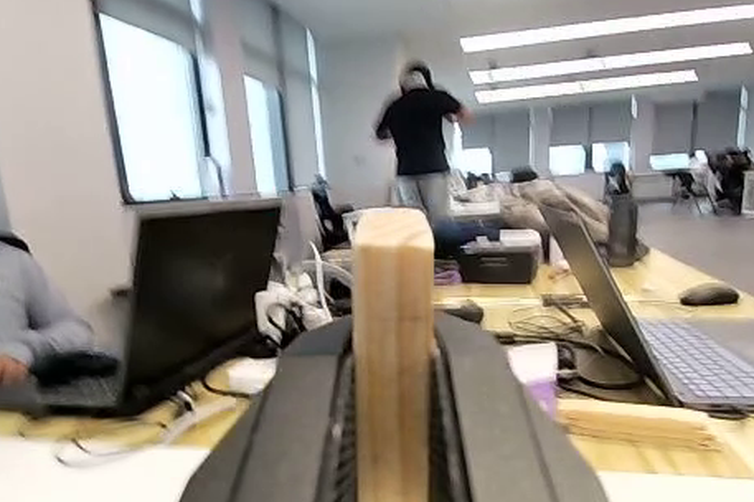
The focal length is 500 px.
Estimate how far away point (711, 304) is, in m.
0.975
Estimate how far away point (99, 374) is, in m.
0.716
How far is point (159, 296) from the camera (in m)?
0.617
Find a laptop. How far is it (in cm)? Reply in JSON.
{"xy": [202, 261], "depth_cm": 67.9}
